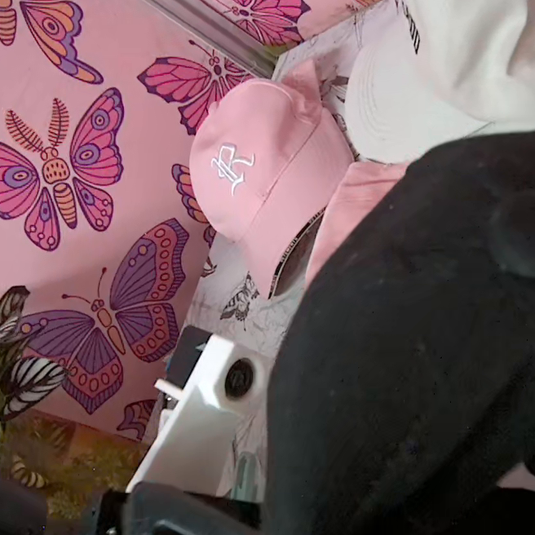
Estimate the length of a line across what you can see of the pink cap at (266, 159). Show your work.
Physical span ≈ 17.7 cm
Opposite edges: (222, 233), (317, 76)
Span in pixels = √((317 - 222)² + (233 - 76)²) = 184 px
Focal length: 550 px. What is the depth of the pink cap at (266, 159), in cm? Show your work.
Distance from the camera = focal length · physical span / span in pixels = 550 · 17.7 / 184 = 52.9 cm
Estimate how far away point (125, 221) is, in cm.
73.9
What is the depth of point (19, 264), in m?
0.68
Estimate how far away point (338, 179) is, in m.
0.48
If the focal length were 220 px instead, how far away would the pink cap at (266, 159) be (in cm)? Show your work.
Distance from the camera = focal length · physical span / span in pixels = 220 · 17.7 / 184 = 21.2 cm
